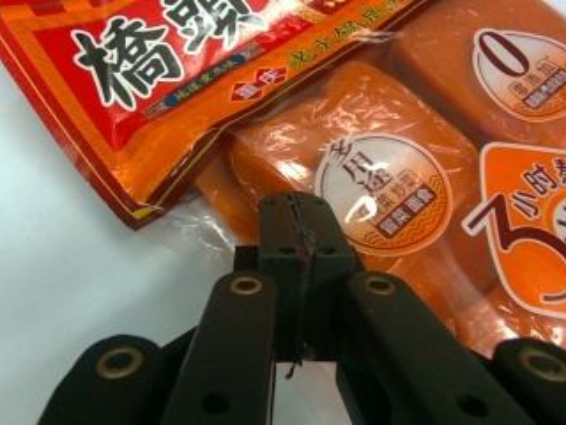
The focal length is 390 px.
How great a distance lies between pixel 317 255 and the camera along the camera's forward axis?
75mm

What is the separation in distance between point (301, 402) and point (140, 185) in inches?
2.85

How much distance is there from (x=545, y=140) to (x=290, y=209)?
79 millimetres

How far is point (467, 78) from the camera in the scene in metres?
0.121

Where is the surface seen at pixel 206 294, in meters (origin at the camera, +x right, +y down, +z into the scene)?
(-0.023, 0.024, 0.112)

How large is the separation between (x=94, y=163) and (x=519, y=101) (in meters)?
0.127

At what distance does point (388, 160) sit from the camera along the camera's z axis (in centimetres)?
10.8

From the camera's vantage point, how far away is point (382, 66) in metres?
0.126

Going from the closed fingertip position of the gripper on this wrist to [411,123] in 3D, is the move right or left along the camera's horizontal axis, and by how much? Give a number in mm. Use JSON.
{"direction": "right", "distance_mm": 35}

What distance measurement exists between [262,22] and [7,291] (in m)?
0.118

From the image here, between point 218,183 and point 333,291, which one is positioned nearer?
point 333,291

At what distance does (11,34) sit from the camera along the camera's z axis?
0.364 feet

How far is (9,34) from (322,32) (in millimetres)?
98

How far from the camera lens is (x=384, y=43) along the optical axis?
128 millimetres

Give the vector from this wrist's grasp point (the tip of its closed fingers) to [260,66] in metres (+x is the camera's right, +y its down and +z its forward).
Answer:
(-0.008, -0.055, 0.010)

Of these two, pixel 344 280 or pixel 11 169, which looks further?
pixel 11 169

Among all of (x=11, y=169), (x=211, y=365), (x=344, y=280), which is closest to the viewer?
(x=211, y=365)

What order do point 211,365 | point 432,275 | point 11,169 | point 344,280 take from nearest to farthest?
point 211,365 → point 344,280 → point 432,275 → point 11,169

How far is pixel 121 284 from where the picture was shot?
110 millimetres

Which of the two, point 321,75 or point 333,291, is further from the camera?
point 321,75

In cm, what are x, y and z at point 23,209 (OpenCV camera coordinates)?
(-8.2, -0.1, 11.6)

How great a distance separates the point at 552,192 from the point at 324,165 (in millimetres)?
62

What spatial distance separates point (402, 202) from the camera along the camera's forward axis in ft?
0.343

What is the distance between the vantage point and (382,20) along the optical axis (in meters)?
0.130

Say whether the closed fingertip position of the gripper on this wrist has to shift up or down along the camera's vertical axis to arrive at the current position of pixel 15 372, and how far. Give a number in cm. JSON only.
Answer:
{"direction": "down", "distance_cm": 3.6}

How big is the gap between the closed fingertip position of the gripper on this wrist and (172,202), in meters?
0.036

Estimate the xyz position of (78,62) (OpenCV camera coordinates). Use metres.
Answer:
(-0.066, -0.048, 0.119)
